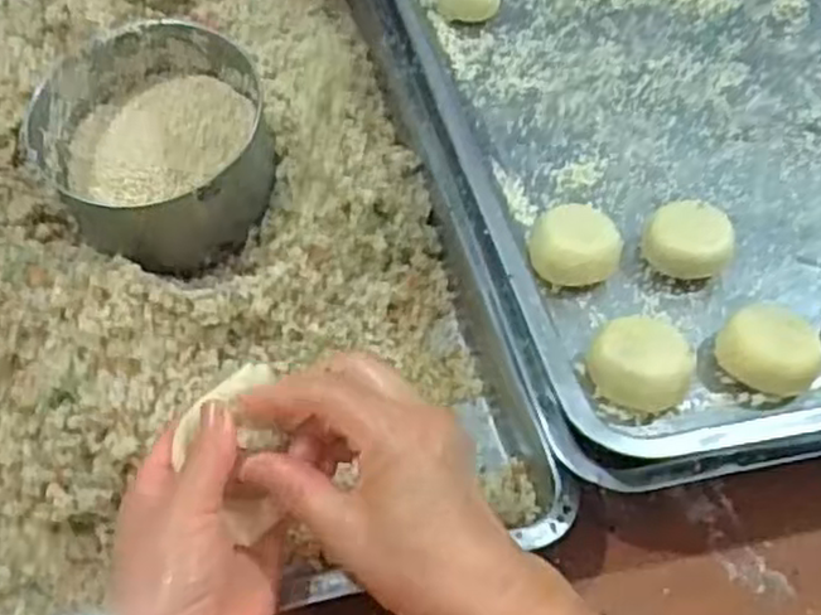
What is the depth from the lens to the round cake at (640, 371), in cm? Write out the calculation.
Opposite edges: (585, 361), (696, 361)
Physical size parallel to the image plane ≈ 6.1 cm
Size in the image = 696 - 585 = 111 px
Focal length ≈ 890 px
Distance = focal length * physical size / size in the image = 890 * 6.1 / 111 = 48.9 cm
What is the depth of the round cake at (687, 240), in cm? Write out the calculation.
Opposite edges: (640, 241), (735, 241)
Physical size parallel to the image plane ≈ 5.8 cm
Size in the image = 735 - 640 = 95 px
Distance = focal length * physical size / size in the image = 890 * 5.8 / 95 = 54.3 cm
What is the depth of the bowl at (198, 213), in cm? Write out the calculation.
Opposite edges: (158, 18), (158, 273)
Physical size parallel to the image plane ≈ 15.8 cm
Size in the image = 273 - 18 = 255 px
Distance = focal length * physical size / size in the image = 890 * 15.8 / 255 = 55.1 cm
